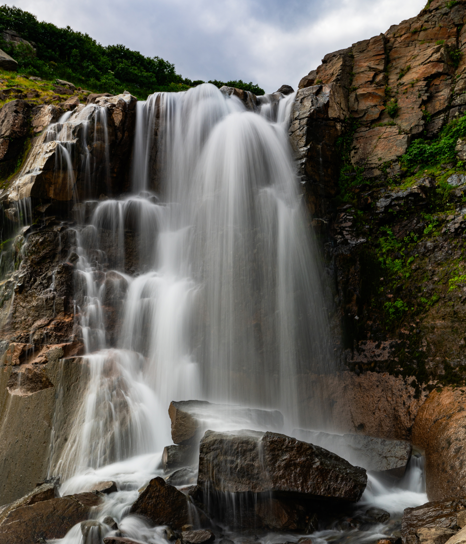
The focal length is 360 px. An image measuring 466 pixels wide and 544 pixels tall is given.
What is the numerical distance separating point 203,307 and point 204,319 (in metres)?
0.40

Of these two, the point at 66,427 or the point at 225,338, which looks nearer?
the point at 66,427

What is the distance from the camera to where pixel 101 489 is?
20.2ft

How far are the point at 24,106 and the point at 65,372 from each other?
10.3 meters

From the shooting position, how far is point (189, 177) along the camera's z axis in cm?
1311

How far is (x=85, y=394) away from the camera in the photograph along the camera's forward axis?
830cm

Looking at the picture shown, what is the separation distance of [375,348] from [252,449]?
502 cm

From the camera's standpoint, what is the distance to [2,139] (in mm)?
12391

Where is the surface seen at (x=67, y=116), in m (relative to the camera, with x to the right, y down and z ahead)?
(-6.09, -5.73, 13.18)

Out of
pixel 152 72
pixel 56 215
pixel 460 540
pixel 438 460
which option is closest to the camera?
pixel 460 540

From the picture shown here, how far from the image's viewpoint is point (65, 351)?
29.7 ft

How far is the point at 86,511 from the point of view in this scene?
17.9 feet

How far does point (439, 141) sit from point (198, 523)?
12.3m

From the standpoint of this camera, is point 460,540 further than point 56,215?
No

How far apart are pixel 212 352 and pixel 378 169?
27.4 feet

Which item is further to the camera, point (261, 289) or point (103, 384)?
point (261, 289)

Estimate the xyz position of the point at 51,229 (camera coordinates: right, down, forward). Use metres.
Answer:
(-5.58, -1.31, 10.97)

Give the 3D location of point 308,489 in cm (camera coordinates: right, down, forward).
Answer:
(117, 337, 553)

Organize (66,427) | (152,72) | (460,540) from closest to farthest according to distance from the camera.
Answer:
(460,540) < (66,427) < (152,72)

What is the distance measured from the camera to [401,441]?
719cm

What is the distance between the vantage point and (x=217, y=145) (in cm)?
1298

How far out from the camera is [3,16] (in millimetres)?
24906

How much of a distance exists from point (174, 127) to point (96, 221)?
4.91 meters
